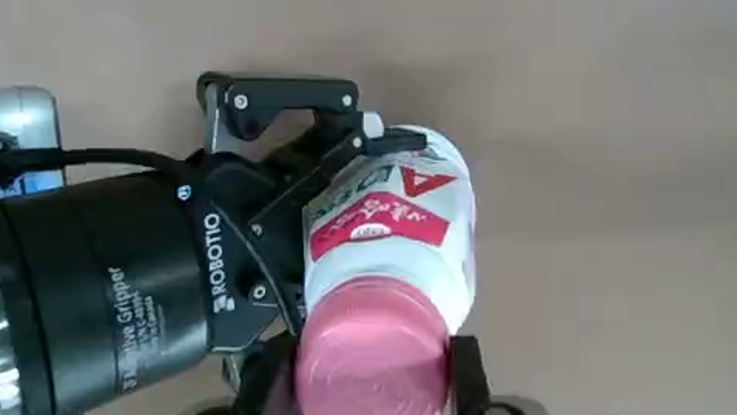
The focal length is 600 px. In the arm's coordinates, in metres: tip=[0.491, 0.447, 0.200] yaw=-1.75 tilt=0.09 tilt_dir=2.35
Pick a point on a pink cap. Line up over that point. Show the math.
Pink cap: pixel (372, 377)
Going straight down, the gripper lands at: (376, 359)
Offset right in the picture ~ 0.000 m
Offset up in the picture ~ 0.003 m
Picture right, in the arm's axes = (cos(yaw), sin(yaw)) = (cos(-1.75), sin(-1.75)) = (-0.178, -0.984)
Picture up, in the arm's axes = (-sin(yaw), cos(yaw)) = (0.984, -0.178)
Move = offset right * picture right + offset up * picture up = 0.000 * (-0.178, -0.984) + 0.003 * (0.984, -0.178) = (0.003, -0.001) m
New position = tip + move = (0.491, 0.447) + (0.003, -0.001) = (0.494, 0.446) m
Distance to move = sqrt(0.003**2 + (-0.001)**2) = 0.003 m
Lined up before the move (within 0.02 m)? 0.003 < 0.02, so yes
